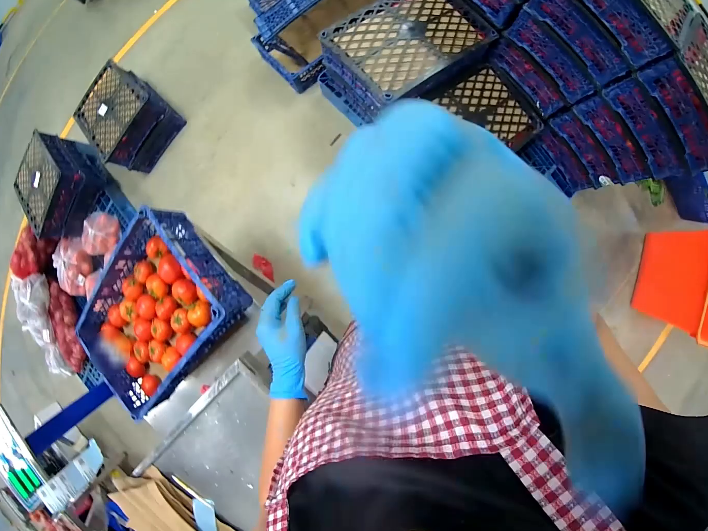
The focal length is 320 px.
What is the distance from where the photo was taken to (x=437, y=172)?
1.048m

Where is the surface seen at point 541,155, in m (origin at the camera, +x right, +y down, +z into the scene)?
(0.786, -0.475, 1.120)

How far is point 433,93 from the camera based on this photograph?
0.953 metres

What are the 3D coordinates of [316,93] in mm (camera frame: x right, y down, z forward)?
(-176, -766, 1267)

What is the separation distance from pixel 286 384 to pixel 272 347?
2.08 inches

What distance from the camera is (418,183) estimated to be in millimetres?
1093

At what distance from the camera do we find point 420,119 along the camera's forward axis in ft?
3.304

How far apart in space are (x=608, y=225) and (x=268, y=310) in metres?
1.630

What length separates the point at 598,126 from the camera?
73.9cm

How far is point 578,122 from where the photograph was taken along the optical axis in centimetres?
82.3

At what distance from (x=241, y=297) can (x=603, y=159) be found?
1277 millimetres

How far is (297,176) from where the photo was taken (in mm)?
1389

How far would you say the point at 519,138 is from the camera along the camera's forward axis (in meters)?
0.968

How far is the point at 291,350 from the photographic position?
1.313 ft

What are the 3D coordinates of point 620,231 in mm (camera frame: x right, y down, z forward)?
(1370, -189, 1206)
